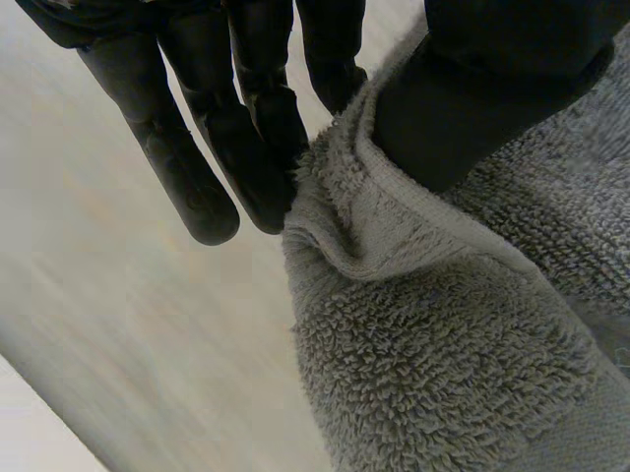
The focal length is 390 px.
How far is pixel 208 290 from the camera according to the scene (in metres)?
0.542

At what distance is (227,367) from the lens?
0.536 m

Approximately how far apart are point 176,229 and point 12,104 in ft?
0.966

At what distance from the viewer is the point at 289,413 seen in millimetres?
535

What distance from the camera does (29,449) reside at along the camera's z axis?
1.506ft

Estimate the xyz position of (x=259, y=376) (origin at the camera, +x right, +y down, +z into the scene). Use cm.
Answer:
(-7.9, 19.1, 53.7)

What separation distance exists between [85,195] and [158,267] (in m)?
0.148

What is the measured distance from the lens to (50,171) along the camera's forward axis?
54.2 centimetres

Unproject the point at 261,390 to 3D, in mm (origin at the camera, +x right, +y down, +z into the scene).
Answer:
(-76, 211, 536)

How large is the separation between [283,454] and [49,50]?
66.3cm

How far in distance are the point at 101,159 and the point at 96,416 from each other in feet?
1.170

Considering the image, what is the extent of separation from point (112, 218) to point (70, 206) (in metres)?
0.062

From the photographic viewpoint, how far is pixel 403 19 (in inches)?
23.09

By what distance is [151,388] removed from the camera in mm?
529

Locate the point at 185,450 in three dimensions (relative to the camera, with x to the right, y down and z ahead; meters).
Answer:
(-0.179, 0.290, 0.525)

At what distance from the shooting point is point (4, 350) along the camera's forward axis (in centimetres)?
52.3

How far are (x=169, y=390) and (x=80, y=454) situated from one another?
0.432 feet

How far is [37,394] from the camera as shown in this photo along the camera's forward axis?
1.694 ft
